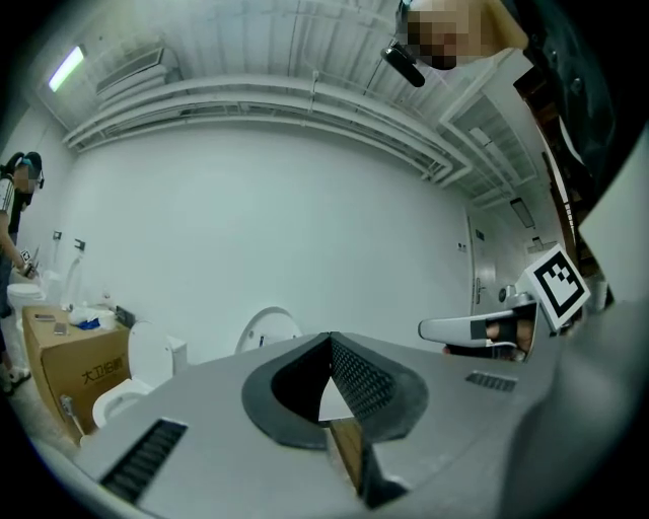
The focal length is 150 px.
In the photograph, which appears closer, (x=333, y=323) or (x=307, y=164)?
(x=333, y=323)

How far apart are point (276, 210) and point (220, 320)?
880mm

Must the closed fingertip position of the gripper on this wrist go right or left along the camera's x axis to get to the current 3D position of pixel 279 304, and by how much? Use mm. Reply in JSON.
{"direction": "left", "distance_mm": 327}

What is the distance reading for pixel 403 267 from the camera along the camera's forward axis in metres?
1.265

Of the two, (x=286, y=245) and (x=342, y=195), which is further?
(x=342, y=195)

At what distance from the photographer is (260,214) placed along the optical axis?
1.064m

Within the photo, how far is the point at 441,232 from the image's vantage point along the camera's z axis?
1481 millimetres

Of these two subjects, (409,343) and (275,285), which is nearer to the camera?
(275,285)

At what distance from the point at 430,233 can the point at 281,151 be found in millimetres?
1681

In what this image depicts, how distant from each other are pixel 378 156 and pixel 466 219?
153.0 centimetres

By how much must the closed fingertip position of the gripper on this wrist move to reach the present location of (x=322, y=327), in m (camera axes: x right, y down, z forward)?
(-0.035, 0.438, 0.902)

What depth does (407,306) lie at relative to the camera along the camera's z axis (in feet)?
3.956

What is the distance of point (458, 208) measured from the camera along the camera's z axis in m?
1.675

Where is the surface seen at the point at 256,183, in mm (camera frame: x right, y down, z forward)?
(-568, -592, 1099)

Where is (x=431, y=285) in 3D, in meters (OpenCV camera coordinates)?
(1.016, 0.271, 1.313)

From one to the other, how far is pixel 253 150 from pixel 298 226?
876mm

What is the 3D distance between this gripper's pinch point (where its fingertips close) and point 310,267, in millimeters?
976

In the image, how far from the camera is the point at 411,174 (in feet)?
5.045

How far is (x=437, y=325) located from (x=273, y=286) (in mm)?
990

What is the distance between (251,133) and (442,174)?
2.130m

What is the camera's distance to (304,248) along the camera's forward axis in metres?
1.093

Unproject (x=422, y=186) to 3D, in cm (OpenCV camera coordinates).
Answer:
(112.7, -84.8, 154.9)

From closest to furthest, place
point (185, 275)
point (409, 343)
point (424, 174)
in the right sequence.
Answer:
point (185, 275)
point (409, 343)
point (424, 174)

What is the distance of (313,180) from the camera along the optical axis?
3.990ft

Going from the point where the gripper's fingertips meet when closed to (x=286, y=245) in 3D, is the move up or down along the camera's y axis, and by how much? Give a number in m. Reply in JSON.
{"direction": "up", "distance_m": 0.137}

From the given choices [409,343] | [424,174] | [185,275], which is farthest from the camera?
[424,174]

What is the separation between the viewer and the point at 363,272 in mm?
1165
